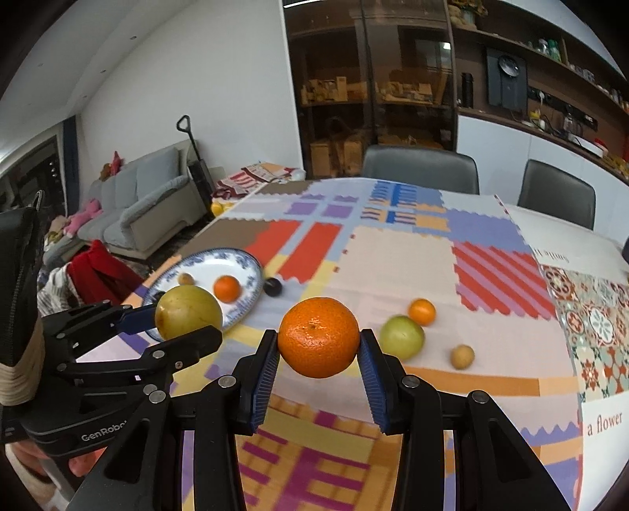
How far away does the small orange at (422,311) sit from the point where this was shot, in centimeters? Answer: Estimated at 26.1cm.
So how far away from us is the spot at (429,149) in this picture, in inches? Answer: About 24.4in from the camera.
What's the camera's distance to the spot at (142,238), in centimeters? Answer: Depth: 151.7cm.
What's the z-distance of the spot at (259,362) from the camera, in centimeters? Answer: 8.9cm or so.
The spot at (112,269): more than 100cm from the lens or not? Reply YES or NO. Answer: NO
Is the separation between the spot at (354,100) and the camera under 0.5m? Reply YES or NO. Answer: NO
